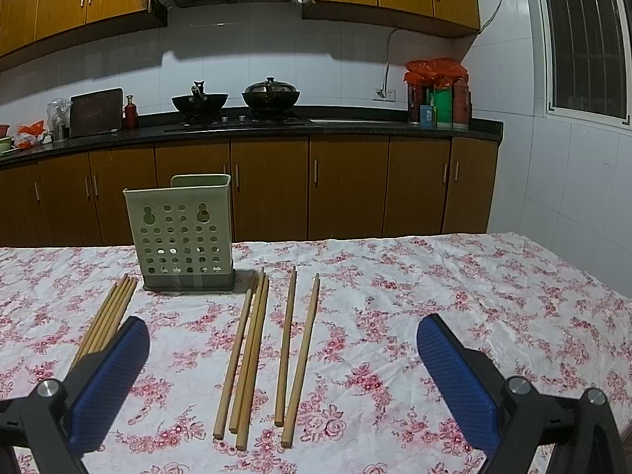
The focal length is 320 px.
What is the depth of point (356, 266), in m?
0.489
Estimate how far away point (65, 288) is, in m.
0.404
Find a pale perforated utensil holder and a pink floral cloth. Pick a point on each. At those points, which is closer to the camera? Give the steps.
Pale perforated utensil holder: pixel (180, 225), depth ≈ 38.4 cm
Pink floral cloth: pixel (379, 466), depth ≈ 18.5 cm
Depths: 18.5 < 38.4
Answer: pink floral cloth
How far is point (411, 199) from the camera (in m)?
1.665
